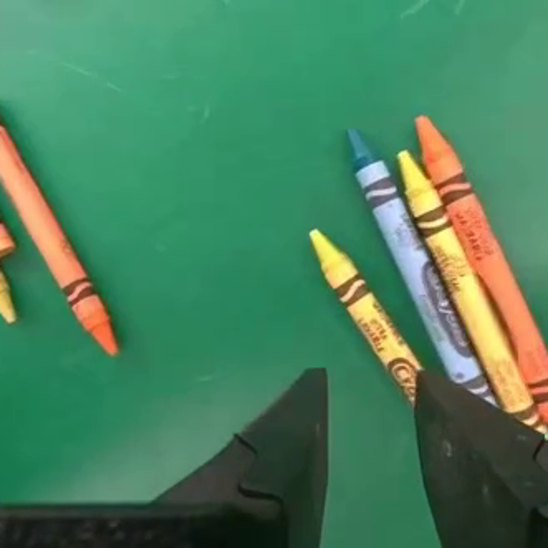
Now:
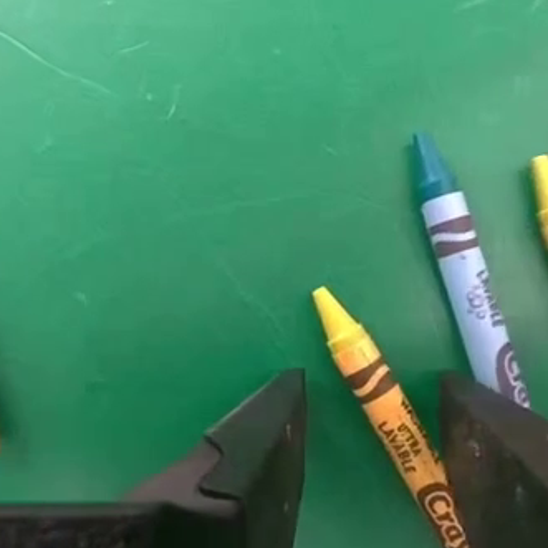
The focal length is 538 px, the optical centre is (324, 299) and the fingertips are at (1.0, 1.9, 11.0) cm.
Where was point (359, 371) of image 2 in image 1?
[342, 284]
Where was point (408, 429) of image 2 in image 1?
[377, 322]
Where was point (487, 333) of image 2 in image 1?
[412, 256]
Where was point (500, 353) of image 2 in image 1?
[424, 268]
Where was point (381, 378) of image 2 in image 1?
[358, 288]
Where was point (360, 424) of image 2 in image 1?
[345, 320]
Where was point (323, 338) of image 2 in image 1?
[318, 263]
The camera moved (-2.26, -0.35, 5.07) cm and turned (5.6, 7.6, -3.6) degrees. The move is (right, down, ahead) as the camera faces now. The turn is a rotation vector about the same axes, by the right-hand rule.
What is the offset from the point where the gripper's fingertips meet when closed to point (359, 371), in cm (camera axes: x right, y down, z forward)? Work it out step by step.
Match in image 1: (342, 284)
Lens distortion: small
With the camera's turn undone = (342, 284) rotated by (-5.6, -7.6, 3.6) degrees = (270, 336)
Shift in x = 270 − 359 = -89 px
Pixels from centre = 270 − 324 = -54 px
Depth = (focal length × move right − pixels from centre × move ahead) / shift = (538 × (-2.26) − (-54) × 5.07) / (-89) = (-1215.88 − (-273.78)) / (-89) = -942.1 / (-89) = 10.6 cm
Right of the camera = (x − centre x) × depth / focal length = (359 − 324) × 10.6 / 538 = 0.7 cm
Down from the camera = (y − centre y) × depth / focal length = (371 − 299) × 10.6 / 538 = 1.4 cm
Offset = (right, down, depth) − fingertips = (0.7, 1.4, 10.6) − (1.0, 1.9, 11.0) = (-0.3, -0.5, -0.4) cm
If I closed now, would that point be between the fingertips? yes
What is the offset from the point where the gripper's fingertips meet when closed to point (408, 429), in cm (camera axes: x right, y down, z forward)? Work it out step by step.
Match in image 1: (377, 322)
Lens distortion: small
With the camera's turn undone = (377, 322) rotated by (-5.6, -7.6, 3.6) degrees = (302, 376)
Shift in x = 302 − 408 = -106 px
Pixels from centre = 302 − 324 = -22 px
Depth = (focal length × move right − pixels from centre × move ahead) / shift = (538 × (-2.26) − (-22) × 5.07) / (-106) = (-1215.88 − (-111.54)) / (-106) = -1104.34 / (-106) = 10.4 cm
Right of the camera = (x − centre x) × depth / focal length = (408 − 324) × 10.4 / 538 = 1.6 cm
Down from the camera = (y − centre y) × depth / focal length = (429 − 299) × 10.4 / 538 = 2.5 cm
Offset = (right, down, depth) − fingertips = (1.6, 2.5, 10.4) − (1.0, 1.9, 11.0) = (0.6, 0.6, -0.6) cm
If I closed now, would that point be between the fingertips? yes
